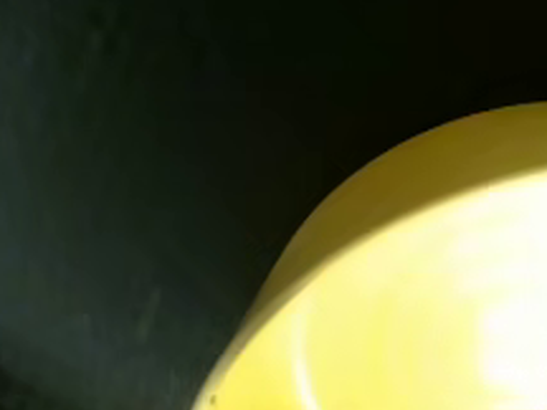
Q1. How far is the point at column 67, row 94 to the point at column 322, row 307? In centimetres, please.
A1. Looks like 6 centimetres.

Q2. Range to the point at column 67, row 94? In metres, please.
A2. It's roughly 0.14 metres from the lens.

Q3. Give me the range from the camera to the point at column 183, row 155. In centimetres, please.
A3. 14 centimetres or so.

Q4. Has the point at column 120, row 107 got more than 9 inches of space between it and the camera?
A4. No.

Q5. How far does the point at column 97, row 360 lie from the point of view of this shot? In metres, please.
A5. Depth: 0.17 metres.

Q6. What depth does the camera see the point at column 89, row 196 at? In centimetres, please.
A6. 15 centimetres.

